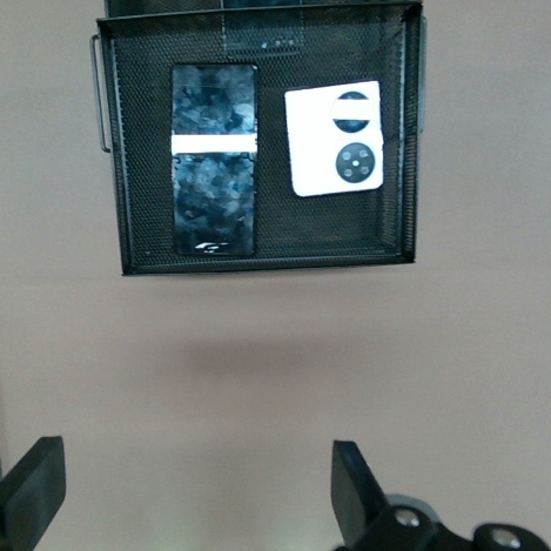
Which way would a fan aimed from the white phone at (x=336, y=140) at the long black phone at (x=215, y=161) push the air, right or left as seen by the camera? Left.
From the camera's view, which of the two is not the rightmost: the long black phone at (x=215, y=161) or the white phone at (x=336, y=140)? The long black phone.
